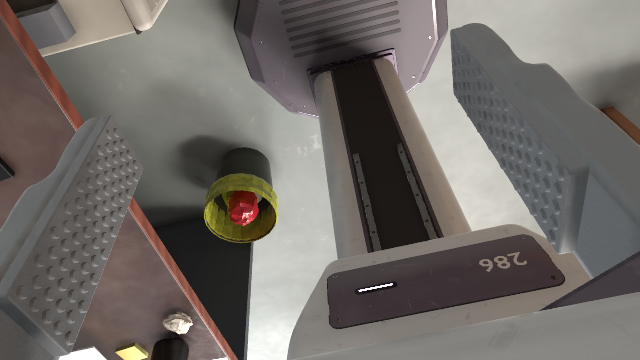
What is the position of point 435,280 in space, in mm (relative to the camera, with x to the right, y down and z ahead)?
(94, 81, 370)

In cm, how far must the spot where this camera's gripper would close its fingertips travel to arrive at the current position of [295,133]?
143.6

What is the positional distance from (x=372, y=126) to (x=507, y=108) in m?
0.815

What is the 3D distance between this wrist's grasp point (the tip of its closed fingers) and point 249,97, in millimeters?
1371

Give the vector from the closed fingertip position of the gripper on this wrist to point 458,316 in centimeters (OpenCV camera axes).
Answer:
(11.3, 12.5, 19.3)

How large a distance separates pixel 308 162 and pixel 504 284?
52.05 inches

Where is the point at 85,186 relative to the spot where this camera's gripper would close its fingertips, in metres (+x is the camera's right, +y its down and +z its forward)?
(-0.051, 0.026, -0.024)

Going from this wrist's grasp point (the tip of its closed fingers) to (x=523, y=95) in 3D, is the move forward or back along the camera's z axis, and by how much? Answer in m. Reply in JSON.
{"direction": "back", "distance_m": 0.045}

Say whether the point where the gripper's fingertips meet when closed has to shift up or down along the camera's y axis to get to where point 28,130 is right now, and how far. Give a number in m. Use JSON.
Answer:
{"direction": "up", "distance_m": 0.049}

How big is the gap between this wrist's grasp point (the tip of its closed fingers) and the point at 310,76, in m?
1.052

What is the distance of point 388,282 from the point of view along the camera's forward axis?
0.381m

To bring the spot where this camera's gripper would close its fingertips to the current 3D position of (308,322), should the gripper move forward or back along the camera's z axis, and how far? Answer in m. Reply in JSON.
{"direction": "forward", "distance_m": 0.221}

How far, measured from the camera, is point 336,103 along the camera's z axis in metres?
1.013

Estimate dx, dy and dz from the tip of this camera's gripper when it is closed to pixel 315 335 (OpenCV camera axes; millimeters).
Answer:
(7, 144, 209)

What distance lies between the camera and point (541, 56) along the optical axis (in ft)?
4.798

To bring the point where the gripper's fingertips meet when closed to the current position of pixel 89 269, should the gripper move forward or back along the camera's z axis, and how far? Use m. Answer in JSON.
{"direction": "back", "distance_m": 0.031}

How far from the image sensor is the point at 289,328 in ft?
7.420

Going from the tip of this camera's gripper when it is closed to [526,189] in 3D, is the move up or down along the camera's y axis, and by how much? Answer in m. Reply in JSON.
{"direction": "down", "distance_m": 0.026}

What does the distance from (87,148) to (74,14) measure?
904 millimetres

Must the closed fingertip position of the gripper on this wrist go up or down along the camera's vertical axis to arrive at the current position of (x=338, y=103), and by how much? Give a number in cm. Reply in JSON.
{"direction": "up", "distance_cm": 14.5}
